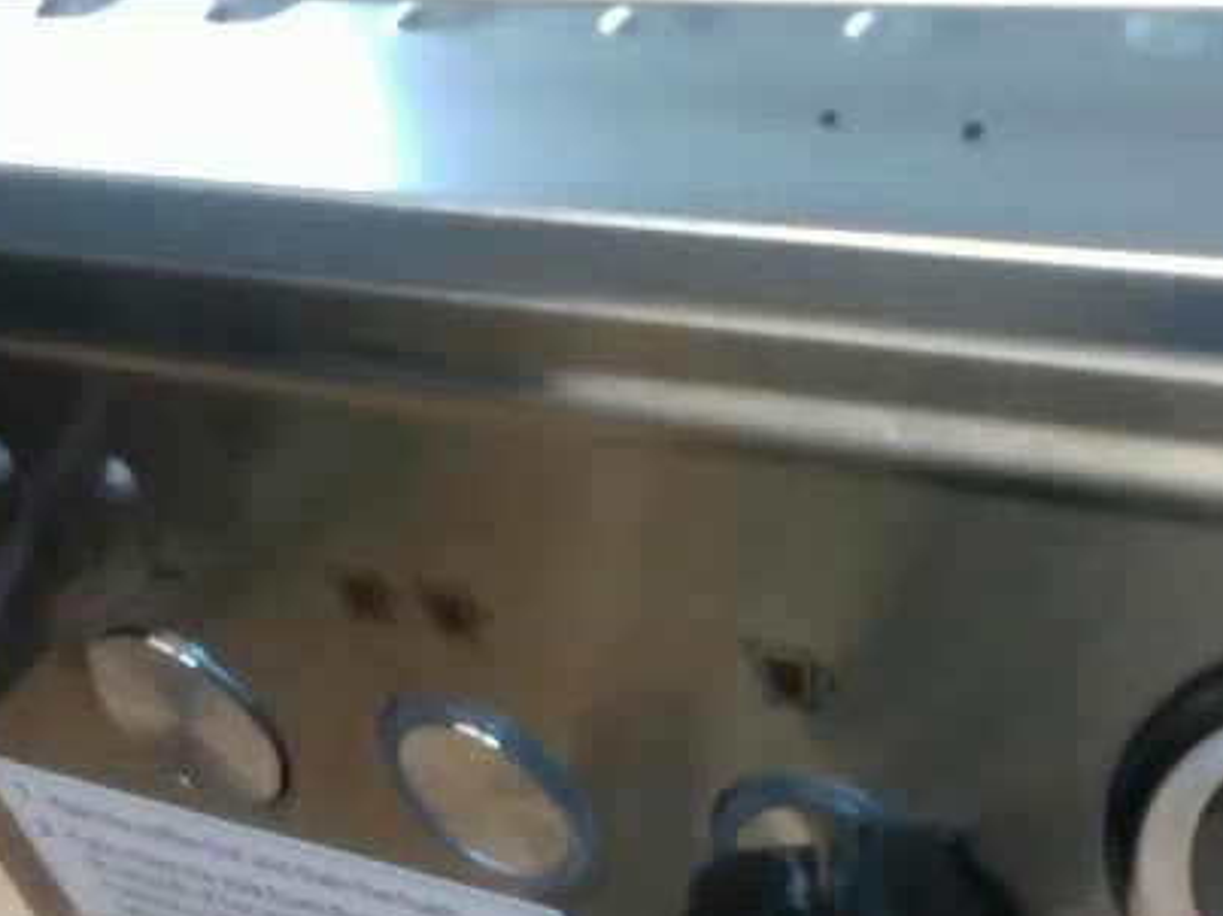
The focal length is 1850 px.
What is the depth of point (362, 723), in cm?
14.3
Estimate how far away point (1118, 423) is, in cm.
9.3
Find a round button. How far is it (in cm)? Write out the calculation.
Location: (183, 705)
Edges: (110, 635), (271, 796)
Apparent size = √((271 − 110)² + (796 − 635)²) = 228 px
Physical size ≈ 1.9 cm
Distance from the camera = focal length × physical size / apparent size = 1850 × 1.9 / 228 = 15.4 cm
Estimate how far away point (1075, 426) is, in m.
0.094
